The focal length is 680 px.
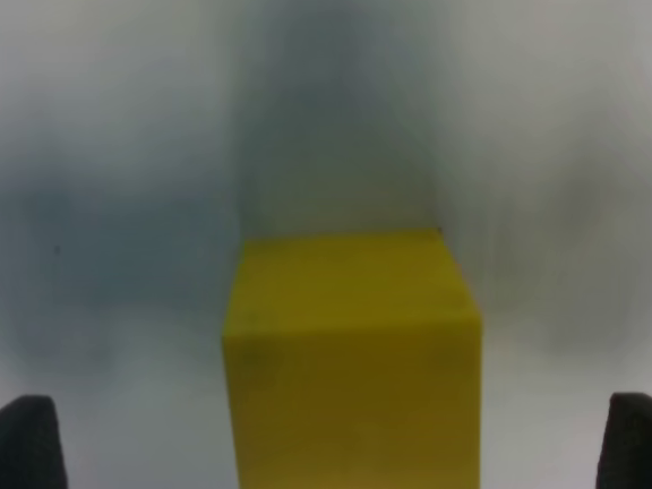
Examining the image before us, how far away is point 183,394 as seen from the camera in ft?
0.510

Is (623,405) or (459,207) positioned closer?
(623,405)

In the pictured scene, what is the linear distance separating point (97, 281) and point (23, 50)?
0.048 m

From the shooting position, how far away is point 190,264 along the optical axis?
145mm

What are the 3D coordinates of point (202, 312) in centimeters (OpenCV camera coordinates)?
(-2.7, 1.5, 14.9)

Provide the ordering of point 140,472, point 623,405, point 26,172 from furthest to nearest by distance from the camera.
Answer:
point 140,472 → point 26,172 → point 623,405

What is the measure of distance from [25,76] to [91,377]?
0.215ft

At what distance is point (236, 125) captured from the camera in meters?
0.135

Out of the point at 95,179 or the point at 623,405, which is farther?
the point at 95,179

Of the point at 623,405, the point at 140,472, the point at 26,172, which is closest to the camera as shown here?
the point at 623,405

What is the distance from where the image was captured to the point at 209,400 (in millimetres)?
156

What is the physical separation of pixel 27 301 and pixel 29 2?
0.199ft

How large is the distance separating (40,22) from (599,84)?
106 millimetres

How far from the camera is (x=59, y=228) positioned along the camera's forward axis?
14.2cm

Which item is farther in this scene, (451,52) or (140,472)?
(140,472)

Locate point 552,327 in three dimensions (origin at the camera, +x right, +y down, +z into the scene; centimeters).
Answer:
(4.9, 1.8, 15.0)

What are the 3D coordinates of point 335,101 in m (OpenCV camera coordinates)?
(0.002, -0.028, 0.133)

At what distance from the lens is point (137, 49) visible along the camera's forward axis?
13.0cm

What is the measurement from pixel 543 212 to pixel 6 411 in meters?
0.106

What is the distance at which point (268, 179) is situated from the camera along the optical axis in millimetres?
139

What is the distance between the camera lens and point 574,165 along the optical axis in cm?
13.8

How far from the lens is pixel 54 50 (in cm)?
13.0

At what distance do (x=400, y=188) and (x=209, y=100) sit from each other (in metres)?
0.041
